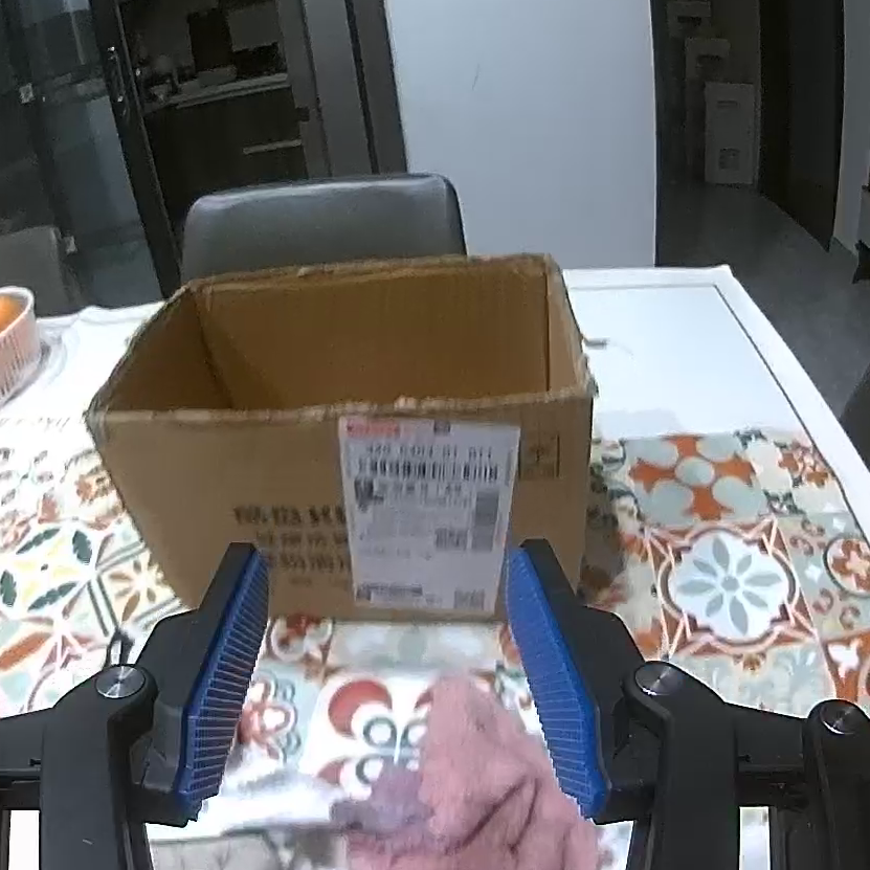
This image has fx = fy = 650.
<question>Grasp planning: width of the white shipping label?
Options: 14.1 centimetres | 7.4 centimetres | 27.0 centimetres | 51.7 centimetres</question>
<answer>7.4 centimetres</answer>
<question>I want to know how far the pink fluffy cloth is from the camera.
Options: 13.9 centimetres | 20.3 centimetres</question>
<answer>20.3 centimetres</answer>
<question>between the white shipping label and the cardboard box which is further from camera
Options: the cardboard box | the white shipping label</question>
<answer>the cardboard box</answer>
